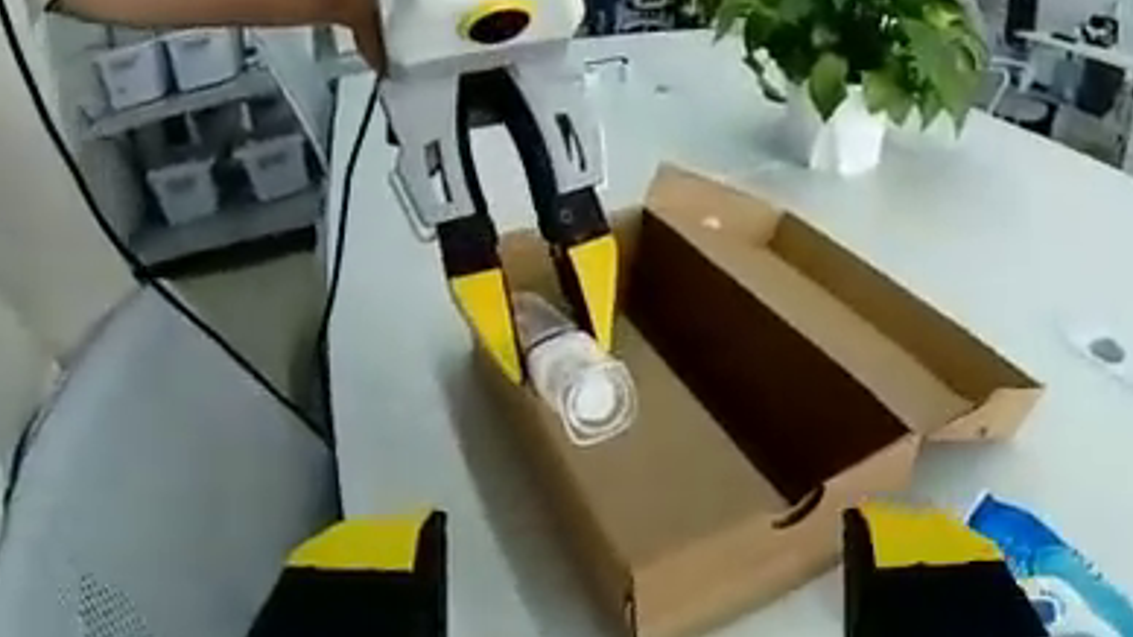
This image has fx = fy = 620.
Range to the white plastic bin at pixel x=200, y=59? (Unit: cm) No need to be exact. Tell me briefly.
179 centimeters, roughly.
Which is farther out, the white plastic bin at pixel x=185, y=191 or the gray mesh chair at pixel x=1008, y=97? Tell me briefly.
It would be the gray mesh chair.
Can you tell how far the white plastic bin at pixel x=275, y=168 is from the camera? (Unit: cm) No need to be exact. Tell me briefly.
Close to 224 centimeters.
